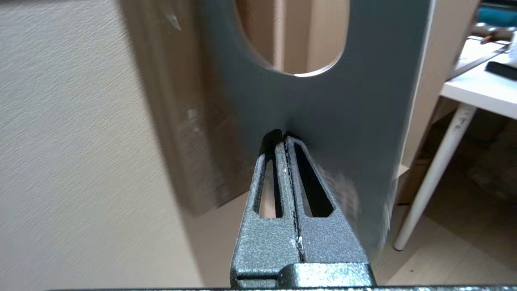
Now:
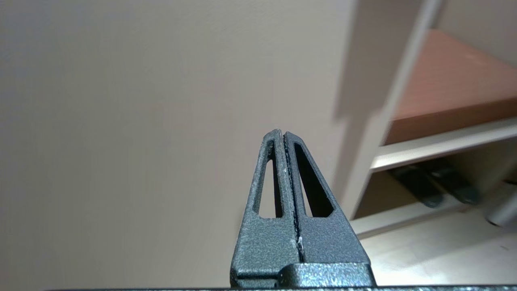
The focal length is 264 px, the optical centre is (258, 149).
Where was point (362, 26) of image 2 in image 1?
[198, 245]
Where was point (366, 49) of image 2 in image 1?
[214, 253]
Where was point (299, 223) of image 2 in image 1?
on the gripper
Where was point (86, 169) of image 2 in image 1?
out of view
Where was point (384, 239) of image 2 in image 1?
out of view
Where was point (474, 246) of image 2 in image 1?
[390, 279]
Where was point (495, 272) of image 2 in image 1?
out of view
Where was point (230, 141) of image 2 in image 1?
out of view
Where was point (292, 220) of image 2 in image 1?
on the gripper
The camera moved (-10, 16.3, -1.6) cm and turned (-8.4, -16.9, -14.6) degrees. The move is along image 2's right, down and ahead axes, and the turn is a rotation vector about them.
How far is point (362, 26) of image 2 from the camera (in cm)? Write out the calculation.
Match in image 1: (198, 245)
Lens distortion: small
Corrected for the turn = (198, 245) rotated by (8.4, 16.9, 14.6) degrees = (261, 194)
Shift in y = 194 − 26 = 168 px
Pixels from centre = 194 − 149 = 45 px
Depth = (focal length × move down − pixels from centre × move ahead) / shift = (264 × 16.3 − 45 × (-1.6)) / 168 = (4303.2 − (-72)) / 168 = 4375.2 / 168 = 26.0 cm
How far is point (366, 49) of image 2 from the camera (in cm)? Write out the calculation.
Match in image 1: (214, 253)
Lens distortion: small
Corrected for the turn = (214, 253) rotated by (8.4, 16.9, 14.6) degrees = (273, 205)
Shift in y = 205 − 49 = 156 px
Pixels from centre = 205 − 149 = 56 px
Depth = (focal length × move down − pixels from centre × move ahead) / shift = (264 × 16.3 − 56 × (-1.6)) / 156 = (4303.2 − (-89.6)) / 156 = 4392.8 / 156 = 28.2 cm
